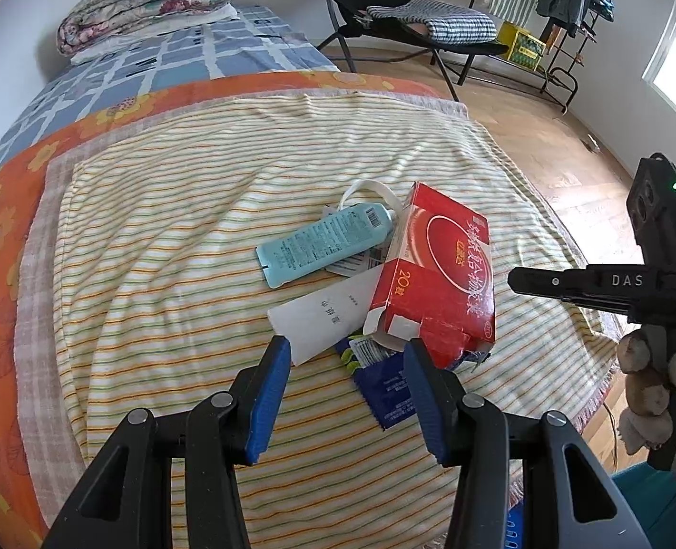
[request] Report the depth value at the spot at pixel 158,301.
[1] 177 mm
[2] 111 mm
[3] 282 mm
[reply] [1] 177 mm
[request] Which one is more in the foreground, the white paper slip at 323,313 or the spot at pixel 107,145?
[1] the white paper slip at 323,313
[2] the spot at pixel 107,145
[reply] [1] the white paper slip at 323,313
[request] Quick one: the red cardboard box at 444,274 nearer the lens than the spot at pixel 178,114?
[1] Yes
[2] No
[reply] [1] Yes
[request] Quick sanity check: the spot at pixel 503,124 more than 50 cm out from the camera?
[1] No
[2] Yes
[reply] [2] Yes
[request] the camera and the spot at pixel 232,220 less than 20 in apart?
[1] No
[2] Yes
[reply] [2] Yes
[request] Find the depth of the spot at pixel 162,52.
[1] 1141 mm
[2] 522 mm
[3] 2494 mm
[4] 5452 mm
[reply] [2] 522 mm
